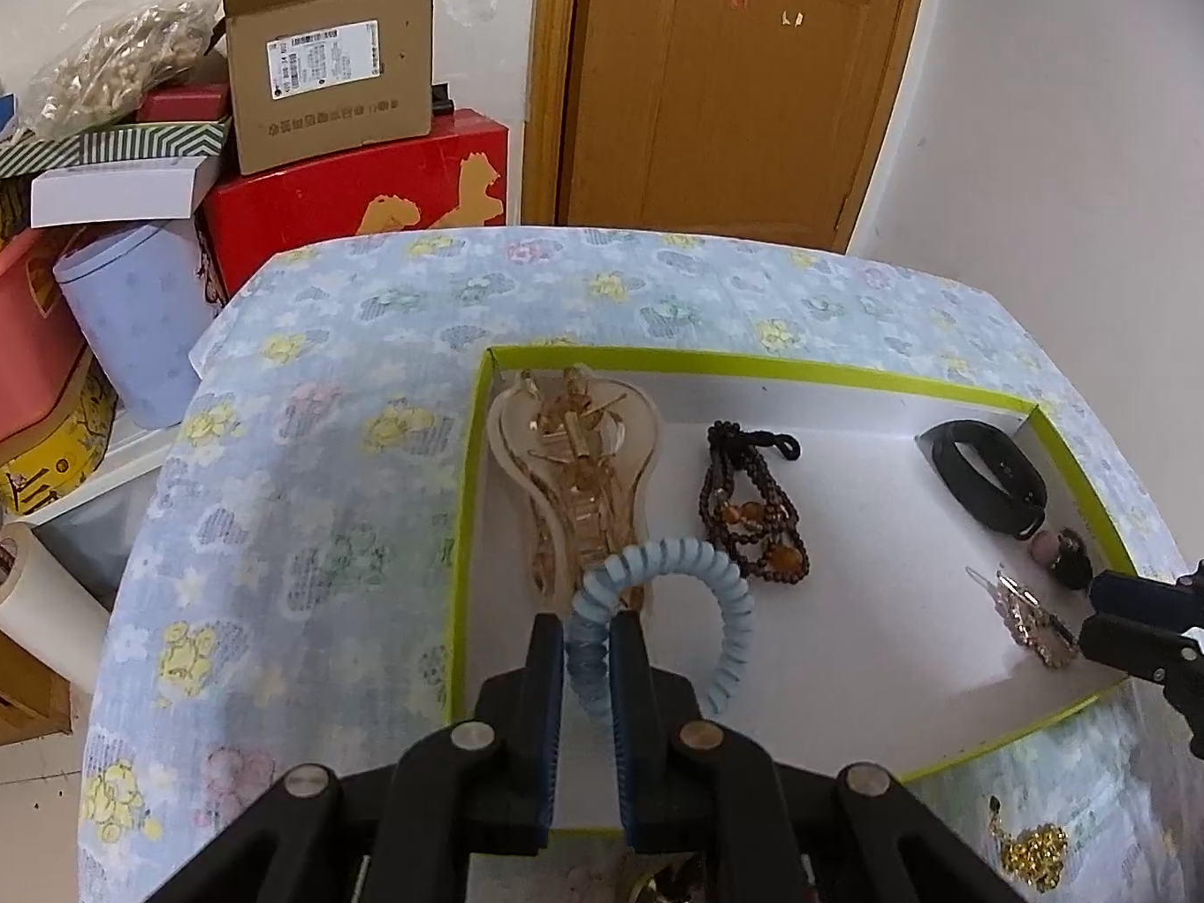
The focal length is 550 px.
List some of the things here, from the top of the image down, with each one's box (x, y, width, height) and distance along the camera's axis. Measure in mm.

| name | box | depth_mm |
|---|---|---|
| red box | [202, 110, 305, 185] | 605 |
| white box with green rim | [448, 346, 686, 484] | 155 |
| black wristband | [923, 419, 125, 121] | 182 |
| brown beaded bracelet | [699, 421, 111, 163] | 170 |

